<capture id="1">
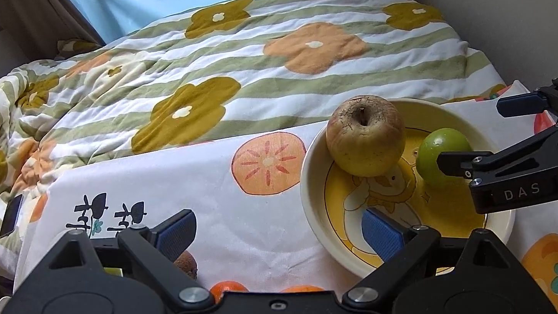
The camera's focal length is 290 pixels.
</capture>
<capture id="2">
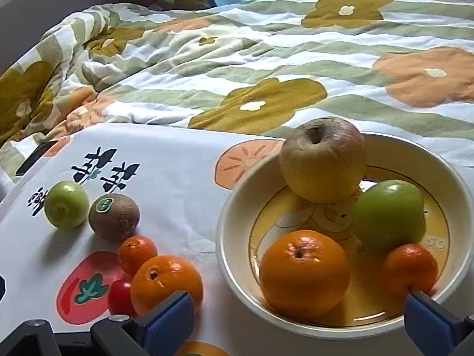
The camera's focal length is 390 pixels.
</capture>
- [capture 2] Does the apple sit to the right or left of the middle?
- Right
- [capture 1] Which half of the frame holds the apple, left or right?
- Right
